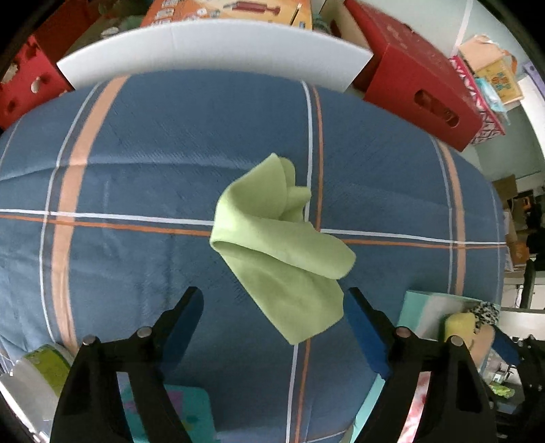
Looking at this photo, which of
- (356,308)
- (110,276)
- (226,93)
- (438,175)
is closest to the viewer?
(356,308)

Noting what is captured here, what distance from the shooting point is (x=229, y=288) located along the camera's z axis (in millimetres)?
136

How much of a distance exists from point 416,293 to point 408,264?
3.1cm

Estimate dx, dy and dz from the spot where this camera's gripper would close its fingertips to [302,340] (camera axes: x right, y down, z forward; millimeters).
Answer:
(23, 42, 5)

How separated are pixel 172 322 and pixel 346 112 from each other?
0.725 feet

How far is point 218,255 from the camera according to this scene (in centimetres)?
13.7

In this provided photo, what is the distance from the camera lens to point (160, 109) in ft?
0.449

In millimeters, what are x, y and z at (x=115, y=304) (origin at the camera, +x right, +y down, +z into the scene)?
(-115, 52, 117)

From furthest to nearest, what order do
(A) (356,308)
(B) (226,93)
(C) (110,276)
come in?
(B) (226,93) → (C) (110,276) → (A) (356,308)

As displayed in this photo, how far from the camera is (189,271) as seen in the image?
0.132 metres

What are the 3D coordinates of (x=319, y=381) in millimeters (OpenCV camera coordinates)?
(40, 124, 142)

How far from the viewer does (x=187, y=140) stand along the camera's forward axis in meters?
0.139

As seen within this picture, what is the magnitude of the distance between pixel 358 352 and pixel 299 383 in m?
0.057

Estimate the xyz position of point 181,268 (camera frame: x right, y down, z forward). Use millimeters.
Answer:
(-60, 23, 131)

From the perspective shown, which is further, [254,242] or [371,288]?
[371,288]

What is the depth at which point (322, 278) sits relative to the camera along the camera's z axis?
0.141m

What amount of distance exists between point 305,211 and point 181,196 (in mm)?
90

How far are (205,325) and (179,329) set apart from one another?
5.7 centimetres

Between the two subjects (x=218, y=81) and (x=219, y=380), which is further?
(x=218, y=81)

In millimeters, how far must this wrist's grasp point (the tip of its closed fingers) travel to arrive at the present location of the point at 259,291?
10

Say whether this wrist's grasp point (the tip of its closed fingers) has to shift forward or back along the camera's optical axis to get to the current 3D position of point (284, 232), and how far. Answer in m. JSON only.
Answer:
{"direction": "back", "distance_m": 0.027}

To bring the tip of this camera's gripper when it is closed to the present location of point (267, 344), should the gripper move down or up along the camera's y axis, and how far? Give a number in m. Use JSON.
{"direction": "down", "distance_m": 0.045}

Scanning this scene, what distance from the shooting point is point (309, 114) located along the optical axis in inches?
6.43

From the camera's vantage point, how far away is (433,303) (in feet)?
0.549

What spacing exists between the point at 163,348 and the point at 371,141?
0.736 ft

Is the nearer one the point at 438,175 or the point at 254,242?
the point at 254,242

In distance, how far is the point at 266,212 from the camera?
116 mm
